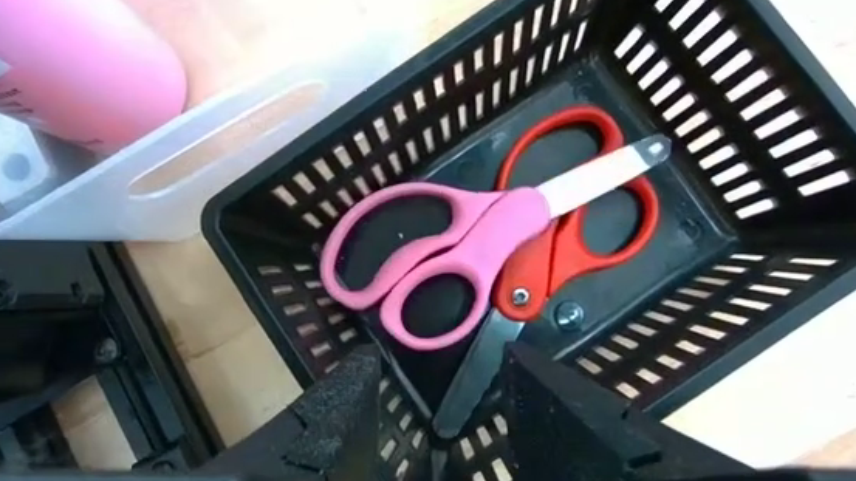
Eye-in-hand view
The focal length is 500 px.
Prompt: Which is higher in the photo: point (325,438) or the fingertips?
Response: The fingertips are higher in the photo.

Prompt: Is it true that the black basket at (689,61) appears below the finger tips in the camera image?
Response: No.

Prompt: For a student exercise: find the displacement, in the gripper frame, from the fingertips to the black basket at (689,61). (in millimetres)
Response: Travel 77 mm to the right, 65 mm up and 65 mm forward.

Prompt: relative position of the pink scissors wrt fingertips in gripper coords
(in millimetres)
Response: Move 22 mm to the right, 18 mm up and 60 mm forward.

